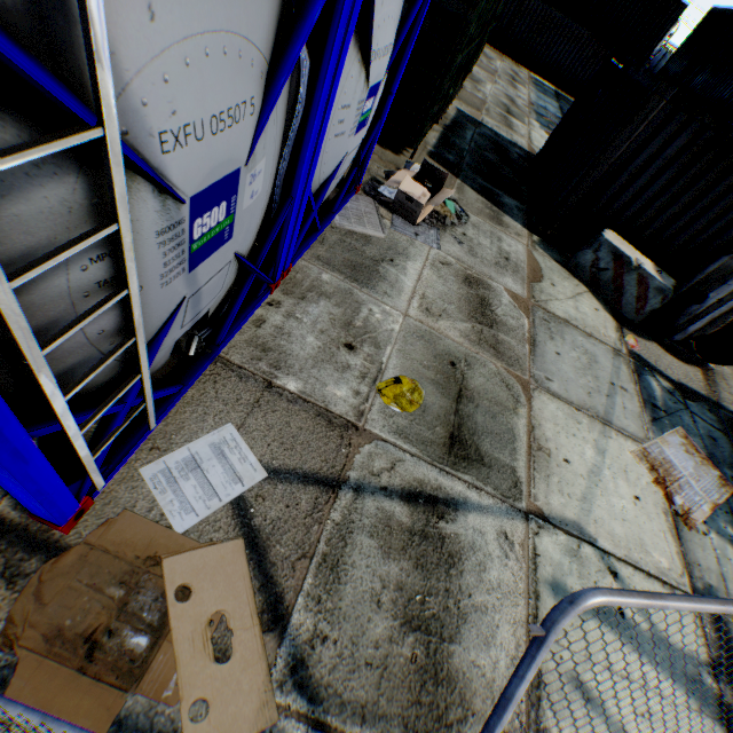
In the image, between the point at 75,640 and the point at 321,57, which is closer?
the point at 75,640

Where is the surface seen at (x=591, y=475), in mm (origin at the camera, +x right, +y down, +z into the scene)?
(2708, 1316, 4410)

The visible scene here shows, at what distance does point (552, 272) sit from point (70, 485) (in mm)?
8023

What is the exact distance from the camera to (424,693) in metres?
2.54

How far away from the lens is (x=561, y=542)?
3695 mm

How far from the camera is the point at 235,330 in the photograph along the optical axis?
359 centimetres

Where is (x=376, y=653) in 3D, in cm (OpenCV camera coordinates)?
(7, 201, 257)

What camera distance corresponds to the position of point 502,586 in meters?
3.19

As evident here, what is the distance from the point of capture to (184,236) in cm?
192

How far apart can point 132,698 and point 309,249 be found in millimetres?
4481

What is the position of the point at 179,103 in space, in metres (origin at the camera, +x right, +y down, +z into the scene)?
(-0.77, -1.08, 1.50)

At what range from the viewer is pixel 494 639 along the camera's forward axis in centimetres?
292

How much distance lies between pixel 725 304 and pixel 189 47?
8553mm

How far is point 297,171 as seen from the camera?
124 inches

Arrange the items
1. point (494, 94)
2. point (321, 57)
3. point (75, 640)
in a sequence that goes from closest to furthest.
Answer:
1. point (75, 640)
2. point (321, 57)
3. point (494, 94)

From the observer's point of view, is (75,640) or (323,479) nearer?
(75,640)

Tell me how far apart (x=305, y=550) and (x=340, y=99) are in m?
3.96

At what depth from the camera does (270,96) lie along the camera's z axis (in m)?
2.10

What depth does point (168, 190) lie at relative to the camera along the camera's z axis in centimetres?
161

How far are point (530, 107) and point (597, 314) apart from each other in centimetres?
1546

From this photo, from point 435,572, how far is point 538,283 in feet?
18.6

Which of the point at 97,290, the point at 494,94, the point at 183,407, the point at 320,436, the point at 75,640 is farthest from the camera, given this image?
the point at 494,94
